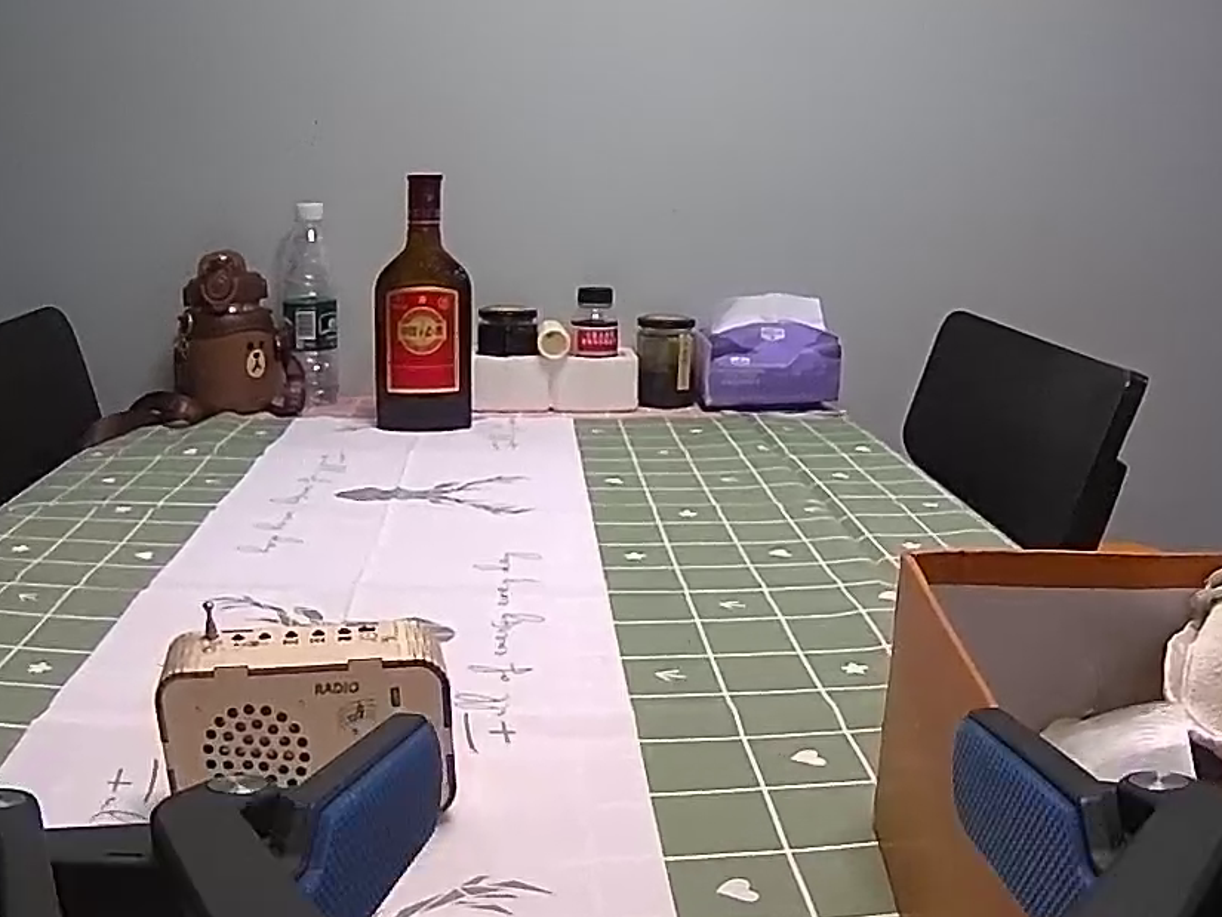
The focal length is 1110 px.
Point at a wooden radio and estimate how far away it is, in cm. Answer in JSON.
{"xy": [307, 708], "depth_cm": 38.9}
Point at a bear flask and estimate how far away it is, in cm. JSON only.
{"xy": [228, 353], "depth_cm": 108.9}
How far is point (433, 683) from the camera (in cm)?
40.2
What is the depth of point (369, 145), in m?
1.157
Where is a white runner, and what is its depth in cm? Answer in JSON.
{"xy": [425, 545], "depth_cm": 73.9}
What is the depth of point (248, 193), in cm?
114.8
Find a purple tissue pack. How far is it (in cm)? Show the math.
Position in the image: (773, 360)
Edges: (702, 351), (842, 351)
Size in pixels = 842 − 702 = 140 px
Physical size ≈ 15.1 cm
Distance from the camera = focal length × physical size ÷ size in pixels = 1110 × 15.1 ÷ 140 = 119.7 cm
